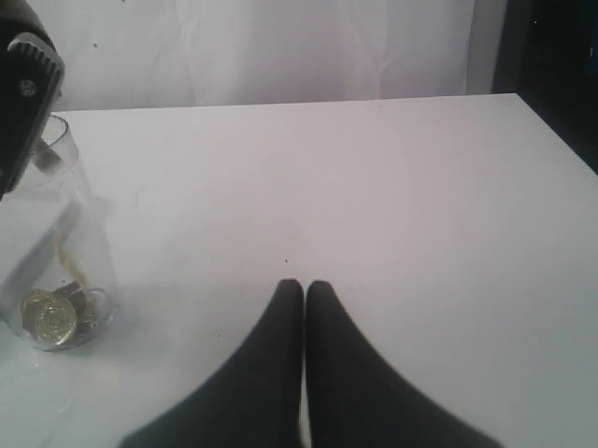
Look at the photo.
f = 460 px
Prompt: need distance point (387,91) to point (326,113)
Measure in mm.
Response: 104 mm

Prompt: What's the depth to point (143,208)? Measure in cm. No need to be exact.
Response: 42 cm

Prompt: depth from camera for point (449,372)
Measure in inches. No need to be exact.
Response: 10 in

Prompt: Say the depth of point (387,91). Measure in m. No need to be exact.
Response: 0.65 m

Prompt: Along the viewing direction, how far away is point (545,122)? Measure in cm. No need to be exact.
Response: 54 cm

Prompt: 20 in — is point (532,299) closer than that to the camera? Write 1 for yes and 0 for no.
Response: 1

